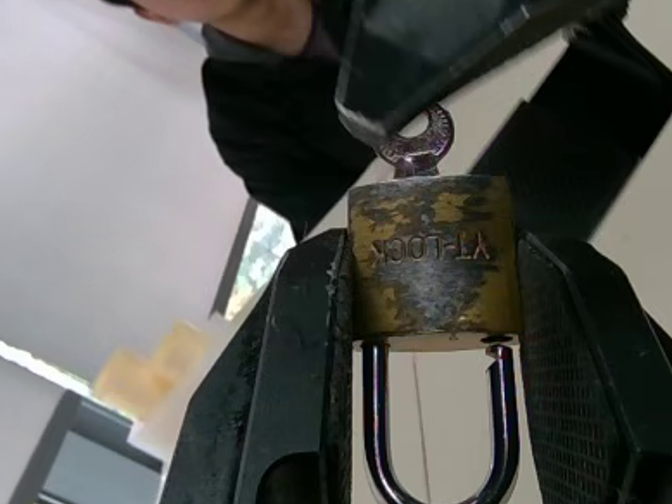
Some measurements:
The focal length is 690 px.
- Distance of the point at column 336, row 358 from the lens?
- Approximately 7.0 cm
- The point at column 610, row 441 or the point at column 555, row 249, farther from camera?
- The point at column 555, row 249
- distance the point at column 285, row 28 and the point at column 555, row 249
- Approximately 84.4 cm
